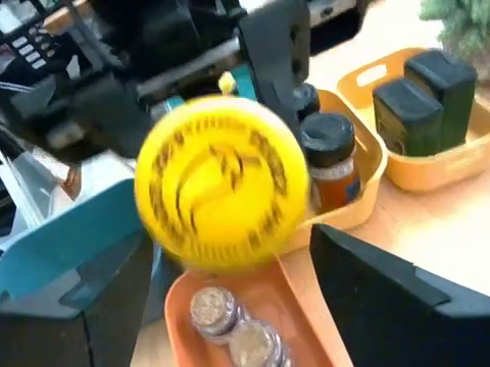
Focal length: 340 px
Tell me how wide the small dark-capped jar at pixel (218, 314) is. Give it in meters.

About 0.042m.

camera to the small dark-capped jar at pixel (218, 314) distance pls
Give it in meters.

About 0.266m.

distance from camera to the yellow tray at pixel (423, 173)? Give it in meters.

About 0.285m.

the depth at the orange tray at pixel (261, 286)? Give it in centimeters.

About 31.3cm.

